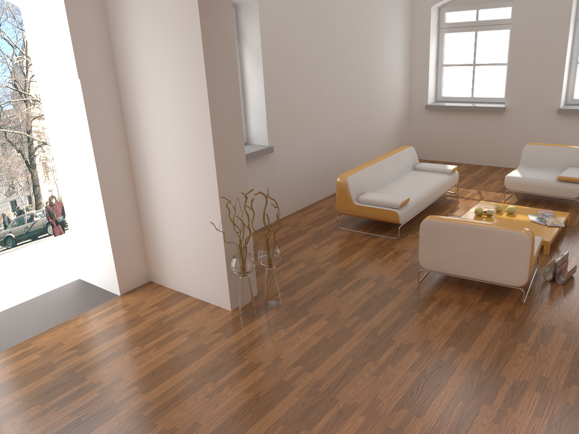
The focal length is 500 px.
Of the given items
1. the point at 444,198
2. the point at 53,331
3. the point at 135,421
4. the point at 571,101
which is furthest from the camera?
the point at 571,101

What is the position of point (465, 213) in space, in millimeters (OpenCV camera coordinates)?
(2069, -37, 5910)

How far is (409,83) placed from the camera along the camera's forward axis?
895cm

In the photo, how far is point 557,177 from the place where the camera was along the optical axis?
6229mm

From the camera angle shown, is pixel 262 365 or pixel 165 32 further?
pixel 165 32

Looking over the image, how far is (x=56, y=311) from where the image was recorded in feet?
16.6

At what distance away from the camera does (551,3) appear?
7299mm

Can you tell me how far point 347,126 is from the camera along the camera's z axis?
7517 millimetres

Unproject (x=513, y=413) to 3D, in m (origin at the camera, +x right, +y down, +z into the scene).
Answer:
(1.34, 1.18, 3.01)

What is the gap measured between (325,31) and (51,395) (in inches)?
212

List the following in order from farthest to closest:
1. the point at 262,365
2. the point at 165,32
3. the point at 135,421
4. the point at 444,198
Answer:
the point at 444,198 → the point at 165,32 → the point at 262,365 → the point at 135,421

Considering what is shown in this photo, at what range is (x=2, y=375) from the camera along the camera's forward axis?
3.66 metres

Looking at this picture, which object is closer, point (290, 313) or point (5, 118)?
point (290, 313)

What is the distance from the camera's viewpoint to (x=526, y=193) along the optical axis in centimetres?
650

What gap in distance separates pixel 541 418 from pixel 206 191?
2821 millimetres

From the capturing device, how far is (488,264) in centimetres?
420

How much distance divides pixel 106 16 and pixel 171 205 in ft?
5.50

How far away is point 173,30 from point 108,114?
105 cm

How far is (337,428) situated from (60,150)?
348 cm

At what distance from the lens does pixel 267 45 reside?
5842mm

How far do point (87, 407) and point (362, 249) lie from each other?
3.18m

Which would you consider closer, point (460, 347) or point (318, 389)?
point (318, 389)

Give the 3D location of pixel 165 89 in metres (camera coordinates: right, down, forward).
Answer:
(-0.99, -1.03, 4.03)
